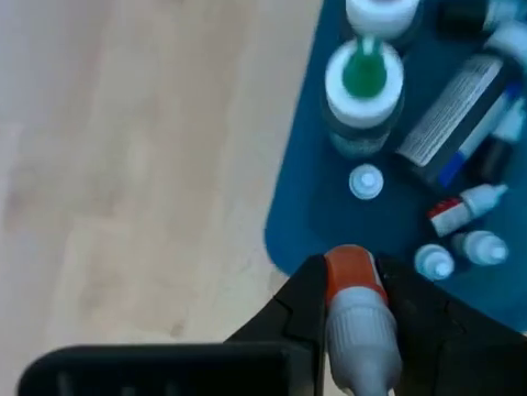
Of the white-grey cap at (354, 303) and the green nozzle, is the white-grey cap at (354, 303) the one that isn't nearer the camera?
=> no
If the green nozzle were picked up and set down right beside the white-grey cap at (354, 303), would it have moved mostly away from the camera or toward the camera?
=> toward the camera
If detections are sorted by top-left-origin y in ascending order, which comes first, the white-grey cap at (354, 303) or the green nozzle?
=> the green nozzle
